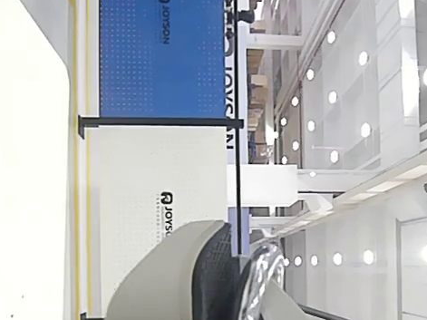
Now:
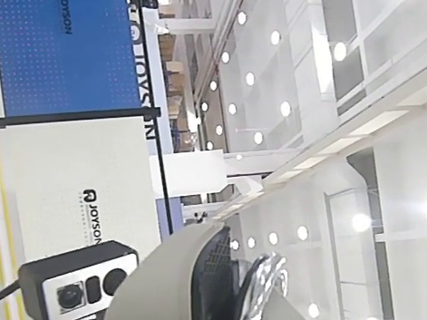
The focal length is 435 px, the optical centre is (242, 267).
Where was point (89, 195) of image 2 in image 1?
[166, 197]
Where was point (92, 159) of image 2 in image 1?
[174, 163]
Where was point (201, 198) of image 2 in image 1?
[270, 211]
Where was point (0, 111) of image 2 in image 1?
[95, 112]
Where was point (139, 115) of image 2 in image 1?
[222, 125]
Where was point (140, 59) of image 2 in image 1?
[229, 71]
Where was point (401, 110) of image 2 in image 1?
out of view
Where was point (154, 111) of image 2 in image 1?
[237, 123]
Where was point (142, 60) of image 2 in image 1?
[231, 72]
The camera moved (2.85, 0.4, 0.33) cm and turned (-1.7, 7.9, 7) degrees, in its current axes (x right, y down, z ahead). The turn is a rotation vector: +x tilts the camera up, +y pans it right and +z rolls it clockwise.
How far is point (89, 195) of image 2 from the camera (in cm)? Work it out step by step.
Match in image 1: (166, 197)
Lens distortion: small
With the camera's turn undone = (166, 197) rotated by (1.7, -7.9, -7) degrees = (93, 195)
Disparity in x = 93 − 89 = 4 px, too small to triangulate
Depth by eye ≈ 305.5 cm
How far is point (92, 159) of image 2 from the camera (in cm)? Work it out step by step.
Match in image 1: (174, 163)
Lens distortion: small
With the camera's turn undone = (174, 163) rotated by (1.7, -7.9, -7) degrees = (96, 159)
Disparity in x = 96 − 92 = 4 px, too small to triangulate
Depth by eye ≈ 304.2 cm
